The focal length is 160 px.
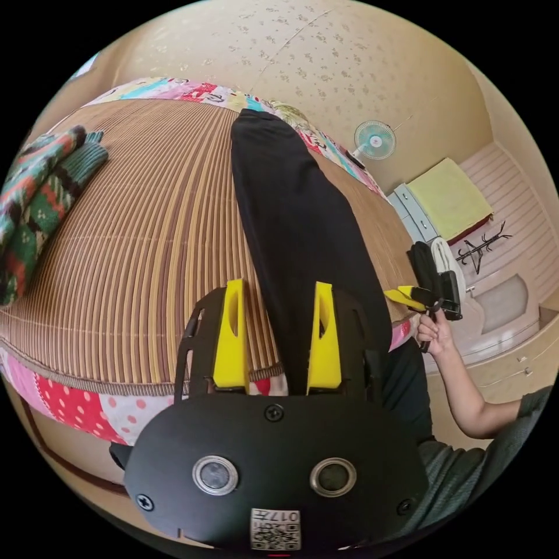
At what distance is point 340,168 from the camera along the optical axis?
0.736 meters

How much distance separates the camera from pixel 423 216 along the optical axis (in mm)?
1507

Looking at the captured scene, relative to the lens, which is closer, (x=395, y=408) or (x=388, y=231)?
(x=395, y=408)

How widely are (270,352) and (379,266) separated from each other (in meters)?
0.423

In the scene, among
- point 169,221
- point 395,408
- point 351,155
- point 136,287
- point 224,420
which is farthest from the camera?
point 351,155

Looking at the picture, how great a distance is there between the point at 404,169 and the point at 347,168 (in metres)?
1.559

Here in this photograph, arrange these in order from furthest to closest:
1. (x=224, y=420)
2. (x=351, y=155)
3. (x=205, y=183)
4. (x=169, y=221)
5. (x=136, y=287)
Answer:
(x=351, y=155), (x=205, y=183), (x=169, y=221), (x=136, y=287), (x=224, y=420)

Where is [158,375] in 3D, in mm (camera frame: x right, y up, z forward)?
(-106, -77, 103)

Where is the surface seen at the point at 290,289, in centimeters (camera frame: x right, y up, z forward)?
(1.1, -0.6, 21.3)

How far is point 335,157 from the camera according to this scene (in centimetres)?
81.6

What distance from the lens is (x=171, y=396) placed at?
103 millimetres

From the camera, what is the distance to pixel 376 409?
0.045 metres

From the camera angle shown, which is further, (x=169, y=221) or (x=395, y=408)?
(x=395, y=408)

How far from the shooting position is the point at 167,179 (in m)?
0.179

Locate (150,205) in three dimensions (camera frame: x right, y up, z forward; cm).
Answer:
(-16.9, 10.1, 15.4)

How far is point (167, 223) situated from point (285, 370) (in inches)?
8.69

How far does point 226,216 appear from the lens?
0.695 feet

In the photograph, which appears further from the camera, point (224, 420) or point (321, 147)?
point (321, 147)

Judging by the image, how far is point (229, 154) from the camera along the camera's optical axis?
280mm

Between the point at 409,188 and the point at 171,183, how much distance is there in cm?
271.7

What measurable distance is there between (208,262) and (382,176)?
2.409 meters

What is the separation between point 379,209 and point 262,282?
90.8cm

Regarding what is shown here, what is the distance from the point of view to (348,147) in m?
1.221
